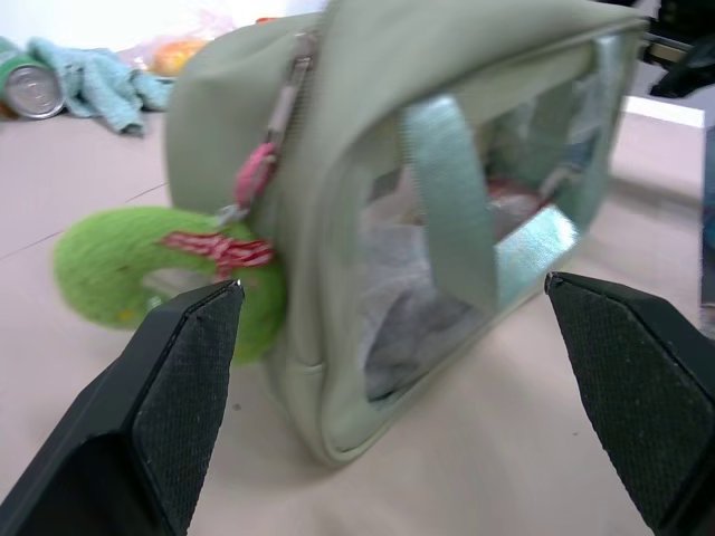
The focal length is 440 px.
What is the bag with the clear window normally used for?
It is normally used for holding and carrying small belongings.

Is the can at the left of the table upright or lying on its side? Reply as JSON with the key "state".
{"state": "lying on its side"}

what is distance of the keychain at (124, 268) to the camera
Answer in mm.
Roughly 130 millimeters

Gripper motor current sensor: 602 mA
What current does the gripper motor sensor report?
The gripper motor current sensor reports 602 mA.

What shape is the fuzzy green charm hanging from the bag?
It is a rounded ring shape with a hole in the middle.

